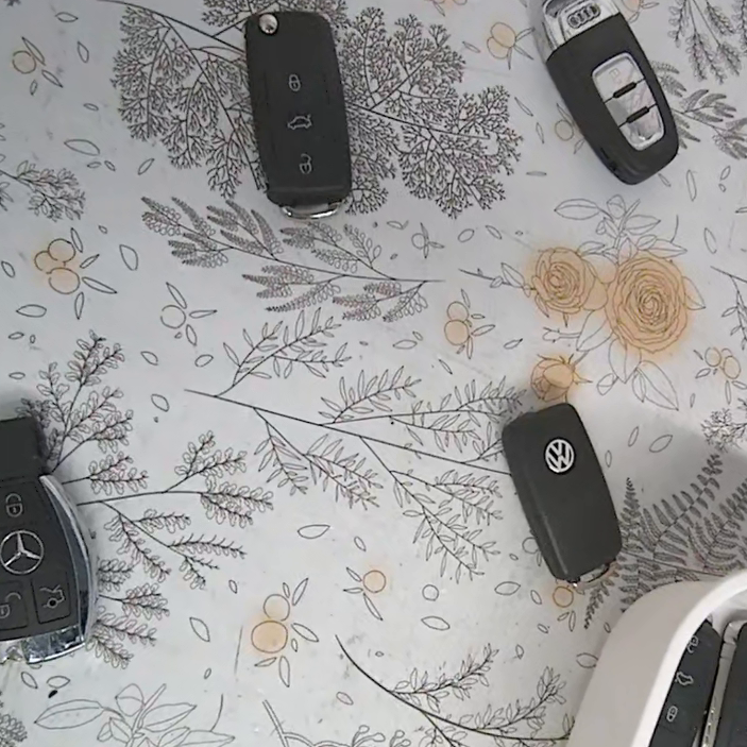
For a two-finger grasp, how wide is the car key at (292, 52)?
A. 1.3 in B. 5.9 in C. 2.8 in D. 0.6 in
A. 1.3 in
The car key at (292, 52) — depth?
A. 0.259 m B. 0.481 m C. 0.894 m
A. 0.259 m
